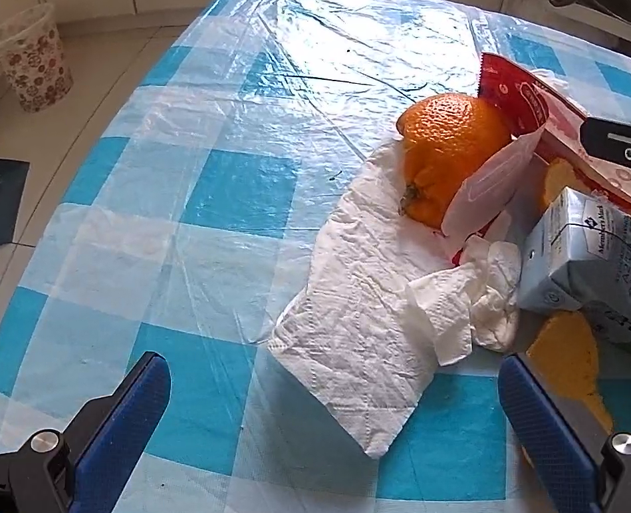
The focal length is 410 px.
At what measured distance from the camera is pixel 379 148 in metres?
0.226

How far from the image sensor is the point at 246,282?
0.186 metres

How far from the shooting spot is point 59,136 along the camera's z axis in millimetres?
855

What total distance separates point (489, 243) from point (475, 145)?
51mm

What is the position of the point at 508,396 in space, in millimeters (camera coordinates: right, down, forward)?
(53, 39, 99)

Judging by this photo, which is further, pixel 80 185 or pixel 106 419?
pixel 80 185

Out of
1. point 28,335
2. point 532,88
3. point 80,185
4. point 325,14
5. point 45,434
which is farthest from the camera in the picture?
point 325,14

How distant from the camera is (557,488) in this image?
67mm

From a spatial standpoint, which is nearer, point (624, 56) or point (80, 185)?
point (80, 185)

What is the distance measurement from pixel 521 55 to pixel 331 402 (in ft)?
1.147

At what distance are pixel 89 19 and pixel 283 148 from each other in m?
1.329

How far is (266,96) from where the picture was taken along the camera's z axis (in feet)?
0.851

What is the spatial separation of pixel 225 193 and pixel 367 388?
0.414 feet

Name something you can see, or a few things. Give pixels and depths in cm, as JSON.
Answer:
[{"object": "whole orange fruit", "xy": [451, 155], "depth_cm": 18.9}, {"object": "crushed pale-blue drink carton", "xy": [621, 288], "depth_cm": 13.5}, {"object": "small crumpled tissue", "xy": [481, 301], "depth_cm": 16.8}, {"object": "flat white paper towel", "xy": [362, 301], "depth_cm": 16.2}]

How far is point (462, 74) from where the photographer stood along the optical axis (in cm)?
28.7

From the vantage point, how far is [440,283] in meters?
0.168

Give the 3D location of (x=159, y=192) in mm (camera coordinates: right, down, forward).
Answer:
(-86, -34, 212)

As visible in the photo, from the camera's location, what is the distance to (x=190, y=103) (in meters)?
0.253
